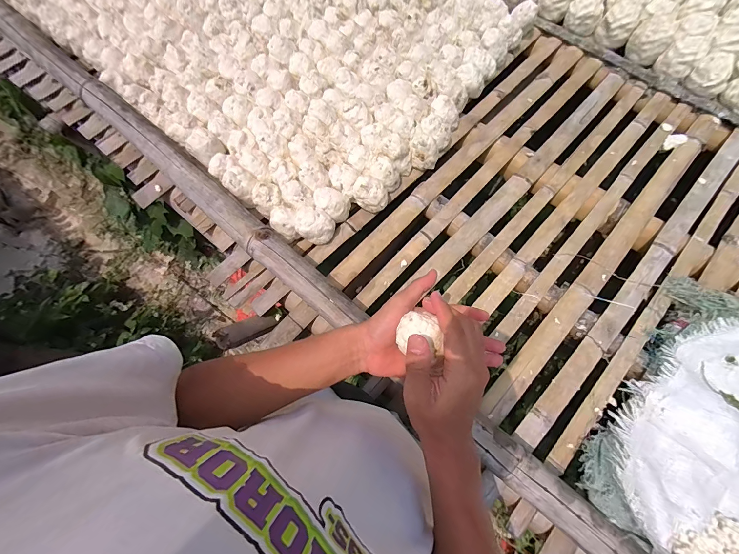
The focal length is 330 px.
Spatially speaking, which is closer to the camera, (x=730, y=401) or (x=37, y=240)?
(x=730, y=401)

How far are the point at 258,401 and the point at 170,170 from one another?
1.704ft

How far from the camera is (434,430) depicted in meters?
0.310

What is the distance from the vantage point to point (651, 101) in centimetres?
81.7

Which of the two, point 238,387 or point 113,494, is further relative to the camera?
point 238,387

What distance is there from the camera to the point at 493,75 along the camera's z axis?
833mm

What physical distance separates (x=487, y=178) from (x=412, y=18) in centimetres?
46.8

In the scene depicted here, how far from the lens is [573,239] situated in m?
0.696

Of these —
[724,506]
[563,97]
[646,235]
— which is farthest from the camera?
[563,97]

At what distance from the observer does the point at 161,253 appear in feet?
4.948

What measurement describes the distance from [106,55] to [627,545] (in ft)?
4.372

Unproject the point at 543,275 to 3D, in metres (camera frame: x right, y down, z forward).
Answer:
(0.348, -0.003, 0.662)

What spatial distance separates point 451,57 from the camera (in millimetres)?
792

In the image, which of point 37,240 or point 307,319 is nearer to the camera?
point 307,319

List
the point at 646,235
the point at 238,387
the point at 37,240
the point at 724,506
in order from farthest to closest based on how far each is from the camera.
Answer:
the point at 37,240
the point at 646,235
the point at 724,506
the point at 238,387

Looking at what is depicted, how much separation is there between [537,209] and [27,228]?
82.55 inches

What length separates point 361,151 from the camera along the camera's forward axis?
693mm

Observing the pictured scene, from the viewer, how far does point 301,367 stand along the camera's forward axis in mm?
383

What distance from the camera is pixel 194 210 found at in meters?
0.729

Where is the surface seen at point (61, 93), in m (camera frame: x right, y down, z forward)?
(-0.776, -0.461, 0.834)

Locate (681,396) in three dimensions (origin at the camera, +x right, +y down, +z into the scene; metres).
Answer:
(0.517, 0.198, 0.550)

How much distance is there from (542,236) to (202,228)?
712 millimetres

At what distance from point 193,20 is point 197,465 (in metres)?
1.027
